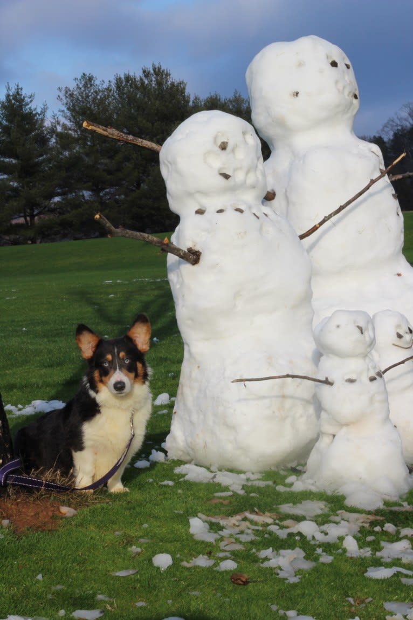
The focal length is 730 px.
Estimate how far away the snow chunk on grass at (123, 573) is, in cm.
389.5
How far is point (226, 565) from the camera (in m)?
3.92
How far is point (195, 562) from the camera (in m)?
4.00
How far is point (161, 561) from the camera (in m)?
3.99
